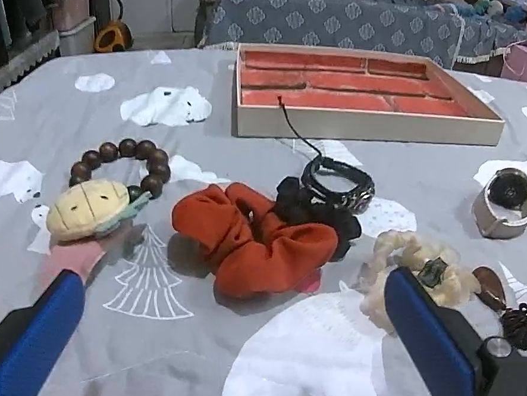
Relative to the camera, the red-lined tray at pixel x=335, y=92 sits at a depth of 19 inches.
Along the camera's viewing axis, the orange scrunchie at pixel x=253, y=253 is 8 inches out.
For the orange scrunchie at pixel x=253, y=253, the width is 4 inches.
